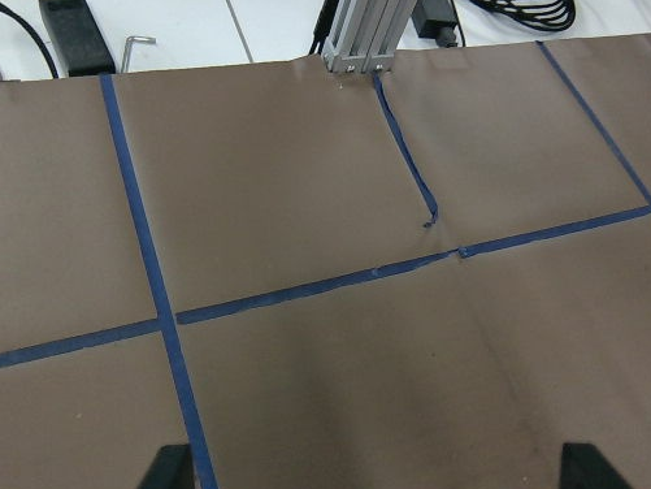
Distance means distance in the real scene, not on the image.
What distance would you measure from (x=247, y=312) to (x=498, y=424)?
205 mm

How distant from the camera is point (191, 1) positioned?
27.55 inches

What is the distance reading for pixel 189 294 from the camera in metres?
0.442

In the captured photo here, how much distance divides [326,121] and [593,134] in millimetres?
297

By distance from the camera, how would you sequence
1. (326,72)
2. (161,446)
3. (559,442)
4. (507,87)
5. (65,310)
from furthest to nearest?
1. (507,87)
2. (326,72)
3. (559,442)
4. (65,310)
5. (161,446)

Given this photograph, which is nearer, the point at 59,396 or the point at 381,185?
the point at 59,396

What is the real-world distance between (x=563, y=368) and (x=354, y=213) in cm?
21.2

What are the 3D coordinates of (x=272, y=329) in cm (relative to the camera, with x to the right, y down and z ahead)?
(-3.9, 6.3, 44.4)

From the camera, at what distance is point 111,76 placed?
1.712ft

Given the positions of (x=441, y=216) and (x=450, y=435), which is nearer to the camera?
(x=450, y=435)

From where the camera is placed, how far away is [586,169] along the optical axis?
0.609 metres

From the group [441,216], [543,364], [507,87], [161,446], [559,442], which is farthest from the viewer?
[507,87]

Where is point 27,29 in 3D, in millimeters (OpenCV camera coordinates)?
(-294, -213, 598)

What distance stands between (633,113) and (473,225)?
285mm

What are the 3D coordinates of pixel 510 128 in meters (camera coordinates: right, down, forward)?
(0.189, -0.119, 0.613)

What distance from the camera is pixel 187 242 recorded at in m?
0.462

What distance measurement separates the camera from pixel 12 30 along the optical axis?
23.99 inches

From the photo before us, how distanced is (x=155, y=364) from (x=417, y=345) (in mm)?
195

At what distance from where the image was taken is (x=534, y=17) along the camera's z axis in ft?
2.720

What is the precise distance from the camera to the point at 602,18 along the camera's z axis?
0.895 metres

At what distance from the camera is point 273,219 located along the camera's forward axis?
490mm

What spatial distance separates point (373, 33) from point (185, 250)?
26.4 cm

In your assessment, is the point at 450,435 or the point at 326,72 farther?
the point at 326,72
